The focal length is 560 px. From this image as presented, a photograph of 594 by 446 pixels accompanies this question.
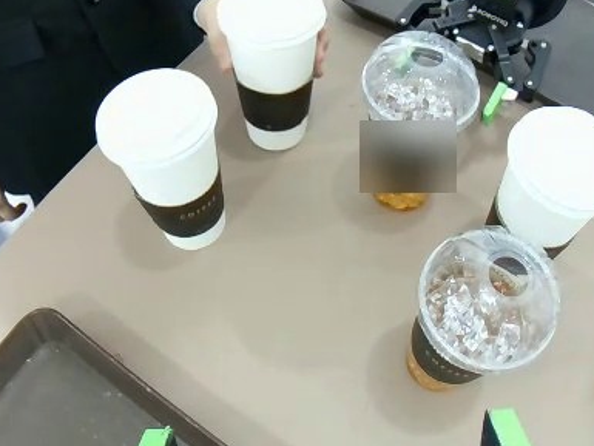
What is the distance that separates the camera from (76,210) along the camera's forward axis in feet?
1.779

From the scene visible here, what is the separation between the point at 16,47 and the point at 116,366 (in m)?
0.350

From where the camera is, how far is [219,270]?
505mm

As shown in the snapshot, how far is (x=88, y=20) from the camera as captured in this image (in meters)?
0.557

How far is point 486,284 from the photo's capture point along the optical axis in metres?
0.317

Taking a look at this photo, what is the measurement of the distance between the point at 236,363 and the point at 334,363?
82 millimetres

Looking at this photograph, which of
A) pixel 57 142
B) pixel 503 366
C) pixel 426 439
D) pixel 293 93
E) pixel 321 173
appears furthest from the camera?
pixel 57 142

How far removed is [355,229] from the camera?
1.715 ft

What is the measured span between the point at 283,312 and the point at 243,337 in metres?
0.041

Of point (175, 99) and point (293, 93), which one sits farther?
point (293, 93)

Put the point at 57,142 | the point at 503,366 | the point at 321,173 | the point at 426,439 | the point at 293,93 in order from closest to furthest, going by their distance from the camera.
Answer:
the point at 503,366
the point at 426,439
the point at 293,93
the point at 321,173
the point at 57,142

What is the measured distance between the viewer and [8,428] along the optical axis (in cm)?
42.8

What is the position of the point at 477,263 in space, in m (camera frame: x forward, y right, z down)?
(0.329, 0.110, 0.023)

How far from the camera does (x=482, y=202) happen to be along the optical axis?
1.755 feet

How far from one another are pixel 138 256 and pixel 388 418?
272mm

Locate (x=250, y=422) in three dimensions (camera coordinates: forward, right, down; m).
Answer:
(0.436, -0.036, 0.163)

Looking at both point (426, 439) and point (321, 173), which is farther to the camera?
point (321, 173)

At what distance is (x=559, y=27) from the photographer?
663mm

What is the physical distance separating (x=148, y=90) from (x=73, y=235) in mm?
208

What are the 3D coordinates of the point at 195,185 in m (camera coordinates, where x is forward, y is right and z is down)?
(0.430, -0.079, -0.029)

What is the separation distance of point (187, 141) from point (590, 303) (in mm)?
390

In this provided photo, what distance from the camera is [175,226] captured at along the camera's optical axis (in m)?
0.471

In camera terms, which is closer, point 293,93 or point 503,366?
point 503,366
